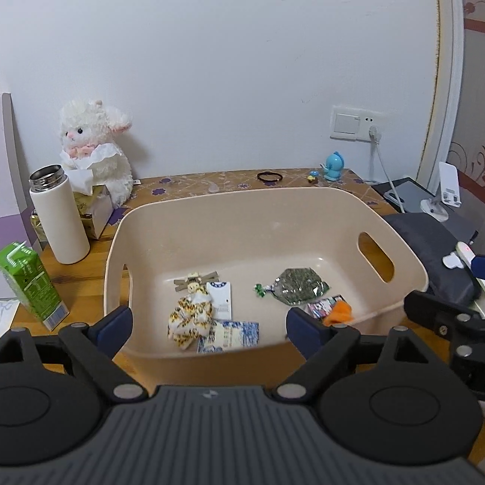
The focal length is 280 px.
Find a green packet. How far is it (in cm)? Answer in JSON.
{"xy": [300, 287], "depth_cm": 33.1}
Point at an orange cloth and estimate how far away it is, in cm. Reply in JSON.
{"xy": [341, 312], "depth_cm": 28.5}
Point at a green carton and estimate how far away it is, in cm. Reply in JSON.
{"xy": [29, 285], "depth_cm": 27.1}
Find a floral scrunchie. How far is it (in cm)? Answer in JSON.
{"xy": [190, 323], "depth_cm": 29.7}
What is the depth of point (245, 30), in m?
0.47
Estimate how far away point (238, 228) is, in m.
0.36
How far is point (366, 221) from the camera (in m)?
0.31
